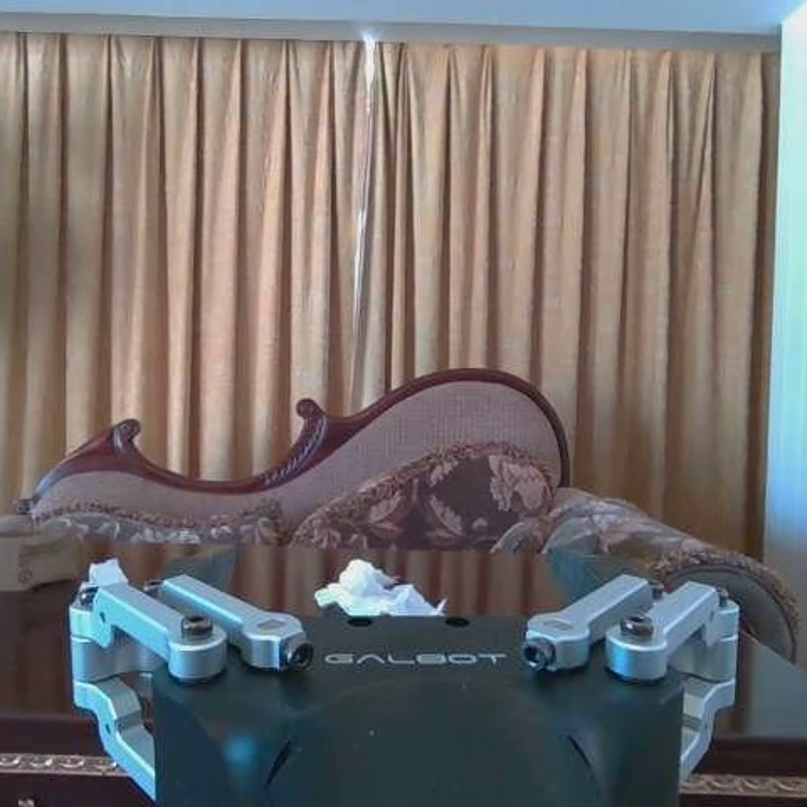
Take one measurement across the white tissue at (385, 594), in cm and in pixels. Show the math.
True span ≈ 10.5 cm
Opposite edges: (337, 582), (443, 609)
Span in pixels = √((443 − 337)² + (609 − 582)²) = 109 px
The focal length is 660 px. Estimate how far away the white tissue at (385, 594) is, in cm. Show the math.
Depth = focal length × true span ÷ span in pixels = 660 × 10.5 ÷ 109 = 63.6 cm
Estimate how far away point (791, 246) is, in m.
2.087
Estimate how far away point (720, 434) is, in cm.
257.3
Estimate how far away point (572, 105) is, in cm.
254.1
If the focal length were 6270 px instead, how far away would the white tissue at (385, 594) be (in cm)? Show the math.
Depth = focal length × true span ÷ span in pixels = 6270 × 10.5 ÷ 109 = 604.0 cm
